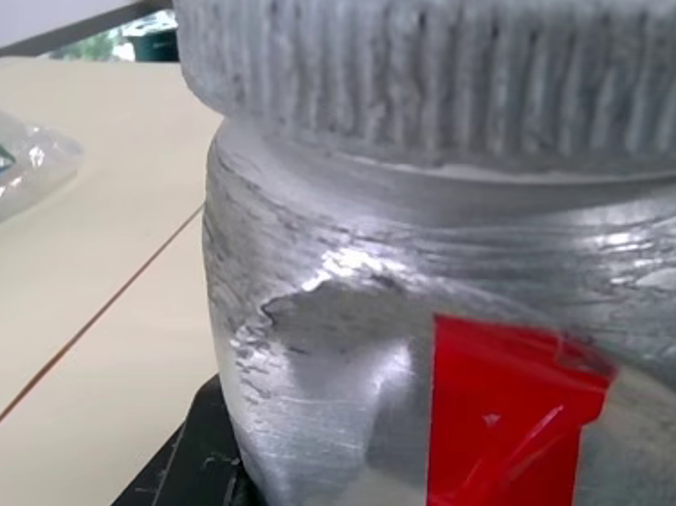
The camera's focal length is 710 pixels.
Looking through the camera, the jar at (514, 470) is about 2.0 inches away.
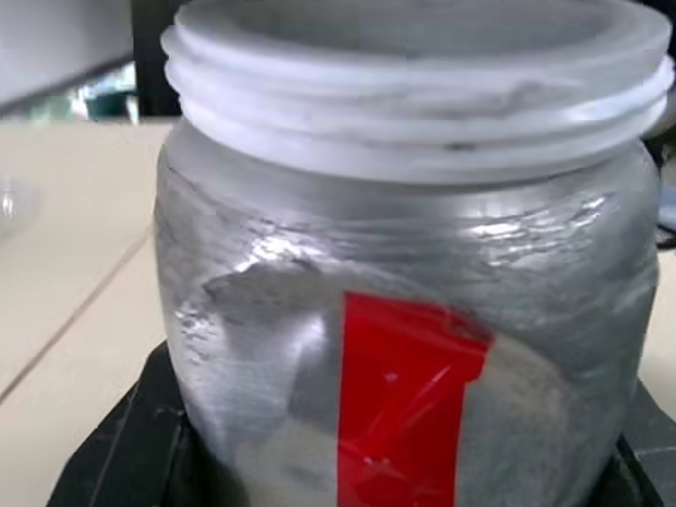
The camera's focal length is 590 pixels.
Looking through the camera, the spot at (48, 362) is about 12.1 inches away.
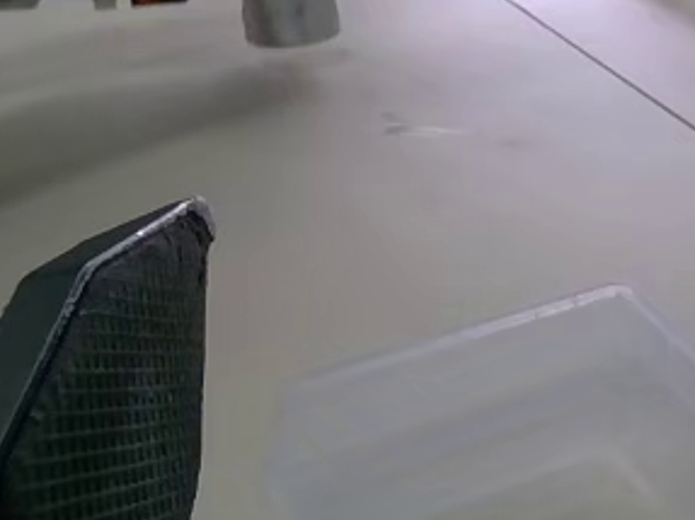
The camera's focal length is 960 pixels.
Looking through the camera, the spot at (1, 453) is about 2.6 inches away.
